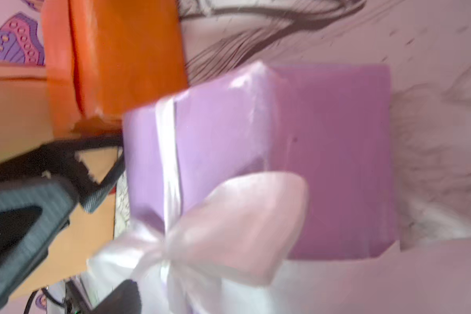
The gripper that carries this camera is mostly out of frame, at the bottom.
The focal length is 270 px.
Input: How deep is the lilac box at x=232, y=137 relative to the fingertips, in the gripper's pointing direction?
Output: 0.023 meters forward.
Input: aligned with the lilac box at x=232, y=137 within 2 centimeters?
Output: Nope.
